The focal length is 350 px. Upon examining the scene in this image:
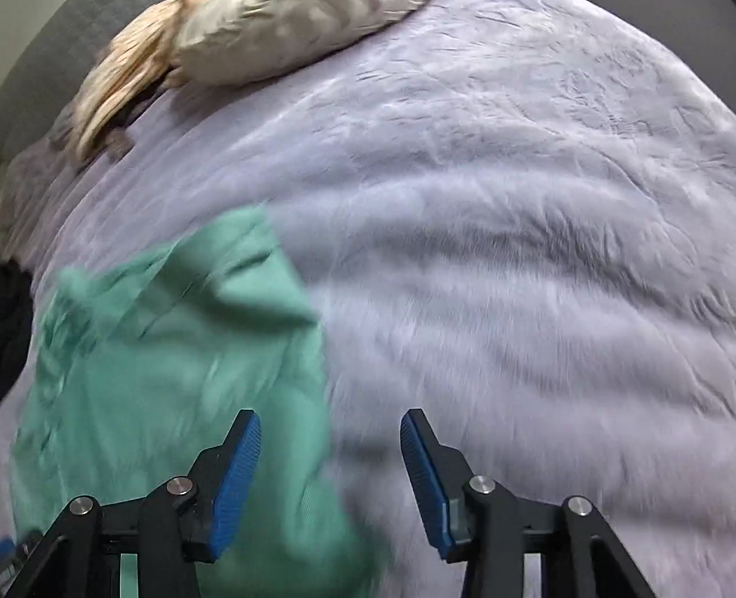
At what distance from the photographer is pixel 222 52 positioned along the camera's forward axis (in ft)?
0.84

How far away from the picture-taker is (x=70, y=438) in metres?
0.20

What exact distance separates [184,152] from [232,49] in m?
0.12

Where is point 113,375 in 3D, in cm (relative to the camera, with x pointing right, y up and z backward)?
(-18.5, -5.3, -20.0)

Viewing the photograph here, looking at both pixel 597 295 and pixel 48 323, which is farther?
pixel 48 323

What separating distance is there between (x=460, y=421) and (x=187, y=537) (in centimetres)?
10.9

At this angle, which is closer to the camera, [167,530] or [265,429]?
[167,530]

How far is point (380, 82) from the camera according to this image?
0.23 metres

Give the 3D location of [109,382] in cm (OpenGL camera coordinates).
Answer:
(-18.8, -5.8, -19.8)

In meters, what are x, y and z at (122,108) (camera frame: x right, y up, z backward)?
(-0.431, 0.365, -0.447)

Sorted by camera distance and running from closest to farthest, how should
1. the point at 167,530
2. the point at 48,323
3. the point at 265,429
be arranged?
1. the point at 167,530
2. the point at 265,429
3. the point at 48,323

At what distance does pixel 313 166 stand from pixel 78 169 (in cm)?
67.9

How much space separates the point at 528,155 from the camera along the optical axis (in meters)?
0.16

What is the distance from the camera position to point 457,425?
0.432 ft

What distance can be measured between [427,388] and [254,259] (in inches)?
4.30

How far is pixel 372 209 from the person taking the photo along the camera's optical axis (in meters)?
0.18

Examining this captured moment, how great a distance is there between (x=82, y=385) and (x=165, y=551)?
26.2 cm

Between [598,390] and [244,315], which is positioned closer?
[598,390]

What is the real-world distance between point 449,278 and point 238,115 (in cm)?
27.6

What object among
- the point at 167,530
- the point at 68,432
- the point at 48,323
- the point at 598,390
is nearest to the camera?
the point at 167,530

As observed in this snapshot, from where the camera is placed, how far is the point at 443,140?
0.609 ft

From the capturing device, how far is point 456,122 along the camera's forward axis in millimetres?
187

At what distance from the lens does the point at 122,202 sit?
0.34 m
